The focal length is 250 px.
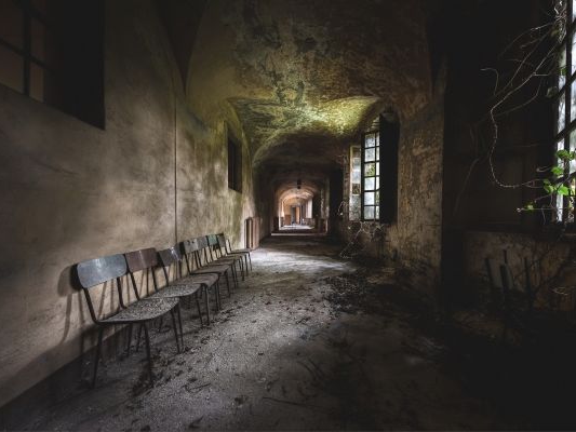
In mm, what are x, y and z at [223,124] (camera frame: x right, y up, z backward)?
(-1487, 2141, -5910)

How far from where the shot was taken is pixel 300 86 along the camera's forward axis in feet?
17.4

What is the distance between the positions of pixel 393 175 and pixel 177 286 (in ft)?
14.3

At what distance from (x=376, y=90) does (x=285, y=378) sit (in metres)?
5.06

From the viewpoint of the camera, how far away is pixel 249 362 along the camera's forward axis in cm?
224

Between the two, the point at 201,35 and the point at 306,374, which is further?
the point at 201,35

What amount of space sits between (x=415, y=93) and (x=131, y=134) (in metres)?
4.18

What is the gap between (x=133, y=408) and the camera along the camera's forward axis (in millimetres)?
1743

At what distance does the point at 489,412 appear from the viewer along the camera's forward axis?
5.10ft

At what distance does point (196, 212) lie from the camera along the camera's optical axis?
4.43 m

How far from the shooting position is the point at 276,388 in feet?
6.19

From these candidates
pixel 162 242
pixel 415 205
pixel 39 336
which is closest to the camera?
pixel 39 336

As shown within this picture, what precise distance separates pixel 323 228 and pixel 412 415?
13.9 meters

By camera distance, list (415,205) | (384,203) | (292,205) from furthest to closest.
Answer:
(292,205) > (384,203) > (415,205)

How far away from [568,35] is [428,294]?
3.24 meters

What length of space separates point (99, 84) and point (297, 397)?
10.5 feet

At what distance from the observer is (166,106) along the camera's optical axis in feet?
11.5

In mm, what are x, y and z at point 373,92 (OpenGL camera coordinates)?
(1761, 2523, -4958)

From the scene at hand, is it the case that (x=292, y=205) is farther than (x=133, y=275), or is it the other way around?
(x=292, y=205)

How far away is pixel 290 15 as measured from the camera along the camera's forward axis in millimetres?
3653

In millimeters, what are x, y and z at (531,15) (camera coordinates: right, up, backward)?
(2606, 2142, -2499)

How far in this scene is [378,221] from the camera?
537 centimetres

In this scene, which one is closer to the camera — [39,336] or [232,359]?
[39,336]
